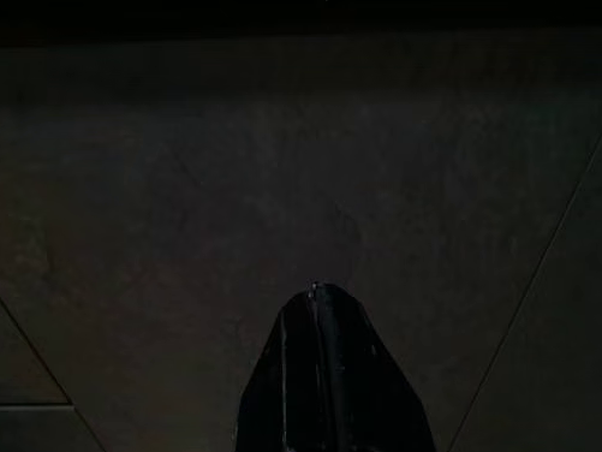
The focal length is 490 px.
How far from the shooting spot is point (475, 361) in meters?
0.507

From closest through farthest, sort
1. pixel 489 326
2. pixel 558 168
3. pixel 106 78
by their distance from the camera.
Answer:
pixel 106 78 < pixel 558 168 < pixel 489 326

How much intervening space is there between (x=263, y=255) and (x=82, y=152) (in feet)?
0.520

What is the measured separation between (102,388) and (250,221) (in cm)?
30.9

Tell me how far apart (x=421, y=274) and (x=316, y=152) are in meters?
0.156

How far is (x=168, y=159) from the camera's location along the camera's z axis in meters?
0.330

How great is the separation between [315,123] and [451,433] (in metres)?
0.485

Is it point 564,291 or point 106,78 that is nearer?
point 106,78

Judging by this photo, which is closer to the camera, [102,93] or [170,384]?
[102,93]

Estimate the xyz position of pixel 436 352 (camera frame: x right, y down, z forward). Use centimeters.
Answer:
(13.7, 12.9, 49.5)

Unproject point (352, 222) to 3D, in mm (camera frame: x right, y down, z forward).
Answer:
(39, -2, 376)

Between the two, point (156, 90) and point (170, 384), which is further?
point (170, 384)

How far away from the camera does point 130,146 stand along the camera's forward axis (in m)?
0.323

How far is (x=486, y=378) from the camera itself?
529 millimetres

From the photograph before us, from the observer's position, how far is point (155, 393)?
540 millimetres

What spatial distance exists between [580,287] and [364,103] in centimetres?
27.6

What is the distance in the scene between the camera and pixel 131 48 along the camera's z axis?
0.278 meters

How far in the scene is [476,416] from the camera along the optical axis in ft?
1.932

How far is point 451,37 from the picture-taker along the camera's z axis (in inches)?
11.06

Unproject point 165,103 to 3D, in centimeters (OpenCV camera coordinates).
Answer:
(-8.6, -7.7, 30.2)

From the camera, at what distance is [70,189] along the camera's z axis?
1.133 feet

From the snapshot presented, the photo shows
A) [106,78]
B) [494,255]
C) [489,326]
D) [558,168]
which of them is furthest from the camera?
[489,326]

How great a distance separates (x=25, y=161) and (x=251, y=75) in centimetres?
17.3
